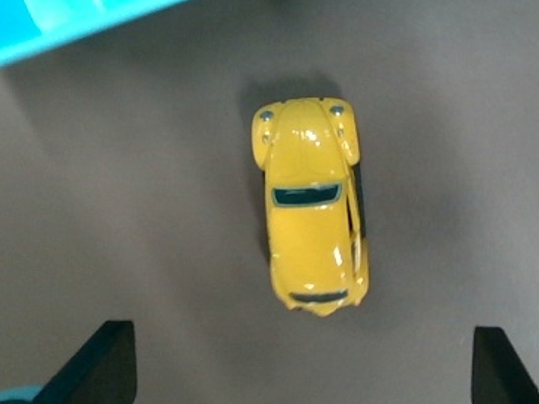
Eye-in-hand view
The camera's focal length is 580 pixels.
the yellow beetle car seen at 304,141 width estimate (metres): 0.04
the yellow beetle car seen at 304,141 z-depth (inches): 10
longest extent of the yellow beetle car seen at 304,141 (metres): 0.10
